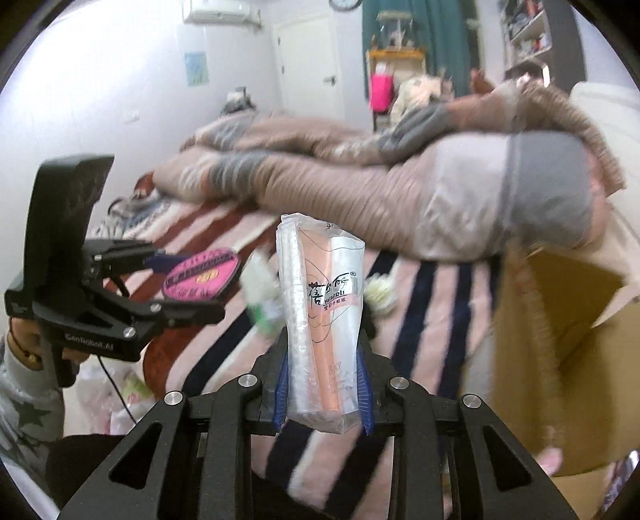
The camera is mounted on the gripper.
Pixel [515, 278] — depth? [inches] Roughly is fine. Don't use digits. Five inches
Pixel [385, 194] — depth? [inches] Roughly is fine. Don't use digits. Sixteen inches
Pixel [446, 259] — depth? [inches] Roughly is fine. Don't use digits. Fifteen inches
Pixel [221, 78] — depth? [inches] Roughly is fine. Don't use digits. Seventy-seven inches
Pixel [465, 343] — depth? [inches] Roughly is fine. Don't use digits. Eleven inches
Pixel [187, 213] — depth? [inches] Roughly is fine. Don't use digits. Twenty-five inches
